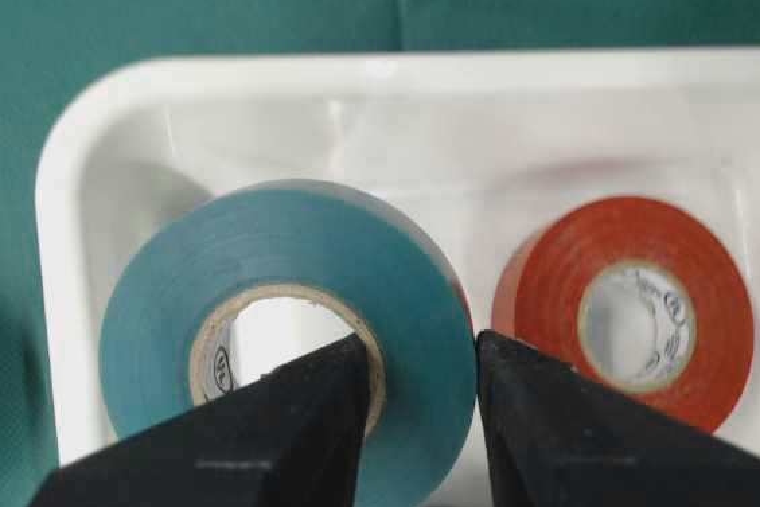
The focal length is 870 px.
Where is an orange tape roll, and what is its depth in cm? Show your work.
Pixel: (628, 292)
Opposite edges: (526, 242), (753, 349)
Span in pixels = sqrt((753 - 526)**2 + (349 - 242)**2) = 251 px
True span ~ 7.3 cm
Distance = focal length * true span / span in pixels = 870 * 7.3 / 251 = 25.3 cm
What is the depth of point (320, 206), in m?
0.153
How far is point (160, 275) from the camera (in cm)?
15.4
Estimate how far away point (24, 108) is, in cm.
22.7
